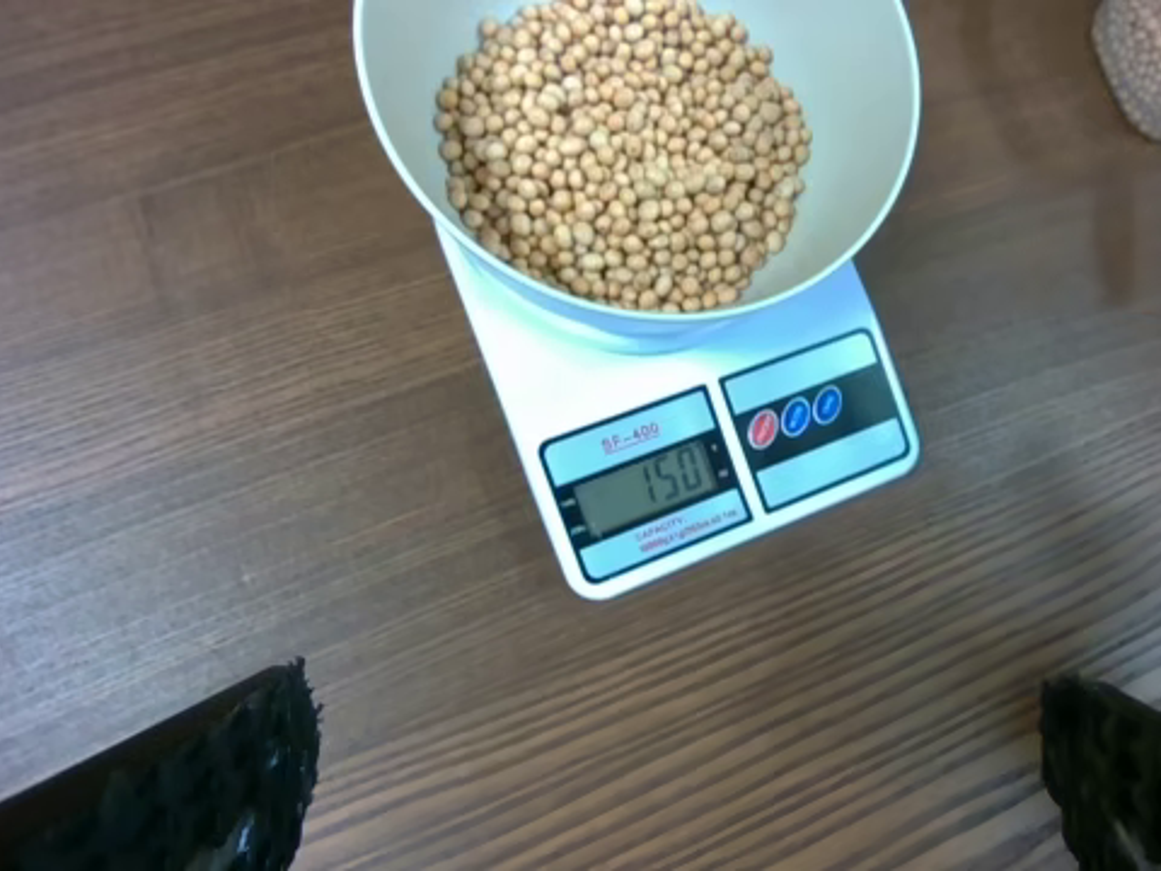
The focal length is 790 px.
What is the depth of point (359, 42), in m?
0.21
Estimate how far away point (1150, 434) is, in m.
0.36
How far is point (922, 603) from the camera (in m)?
0.33
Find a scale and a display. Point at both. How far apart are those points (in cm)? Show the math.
Scale: at (692, 446), depth: about 29.9 cm
Display: at (661, 482), depth: about 29.6 cm
Offset across the image: about 1.8 cm
Depth offset = 29.9 - 29.6 = 0.3 cm
Total distance = sqrt(offset across the image^2 + depth offset^2) = sqrt(1.8^2 + 0.3^2) = 1.8 cm
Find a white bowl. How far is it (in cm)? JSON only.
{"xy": [845, 47], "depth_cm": 27.2}
